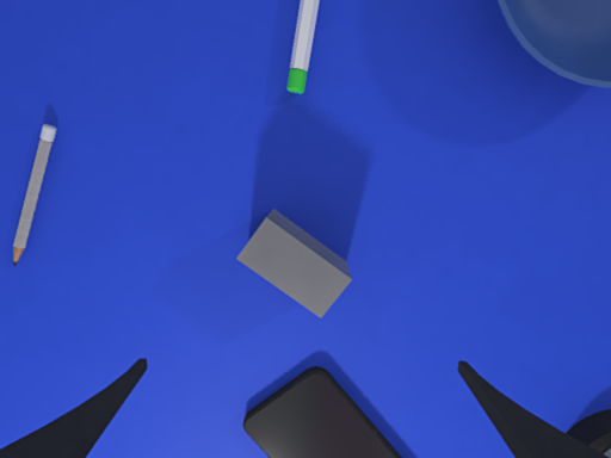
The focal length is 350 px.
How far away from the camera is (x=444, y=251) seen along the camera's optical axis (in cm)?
23.8

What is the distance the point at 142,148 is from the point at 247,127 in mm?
70

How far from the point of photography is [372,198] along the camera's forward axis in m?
0.23

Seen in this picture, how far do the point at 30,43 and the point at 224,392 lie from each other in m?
0.27

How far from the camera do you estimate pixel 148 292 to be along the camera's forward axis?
0.25 metres

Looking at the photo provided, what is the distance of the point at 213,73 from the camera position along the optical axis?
22.1cm

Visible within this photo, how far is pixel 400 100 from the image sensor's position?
0.22m

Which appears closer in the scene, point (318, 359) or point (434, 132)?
point (434, 132)

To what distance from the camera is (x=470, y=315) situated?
0.25 m

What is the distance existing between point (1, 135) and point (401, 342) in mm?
303

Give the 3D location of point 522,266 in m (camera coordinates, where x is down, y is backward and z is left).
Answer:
(0.025, -0.239, -0.146)

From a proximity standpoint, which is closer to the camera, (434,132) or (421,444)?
(434,132)

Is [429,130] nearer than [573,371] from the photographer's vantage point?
Yes

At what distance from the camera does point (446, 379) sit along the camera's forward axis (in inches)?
10.09

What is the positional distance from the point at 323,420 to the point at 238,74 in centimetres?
24.4

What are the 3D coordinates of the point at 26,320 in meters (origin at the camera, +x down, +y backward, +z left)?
(0.066, -0.256, 0.201)

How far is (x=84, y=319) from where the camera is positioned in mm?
254
